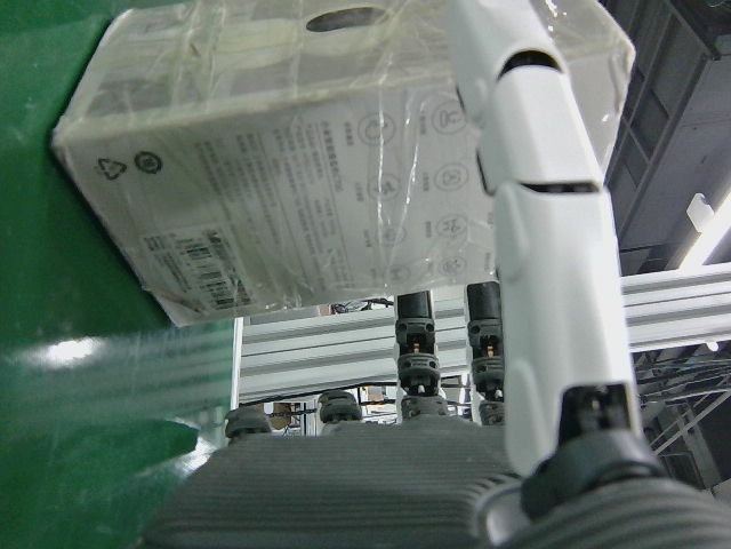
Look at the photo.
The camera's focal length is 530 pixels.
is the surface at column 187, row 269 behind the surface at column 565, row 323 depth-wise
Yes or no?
yes
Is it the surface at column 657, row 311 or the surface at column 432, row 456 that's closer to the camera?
the surface at column 432, row 456
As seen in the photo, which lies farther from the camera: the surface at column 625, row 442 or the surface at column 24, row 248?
the surface at column 24, row 248
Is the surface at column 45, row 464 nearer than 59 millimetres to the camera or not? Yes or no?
no
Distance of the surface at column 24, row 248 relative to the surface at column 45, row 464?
~48 millimetres
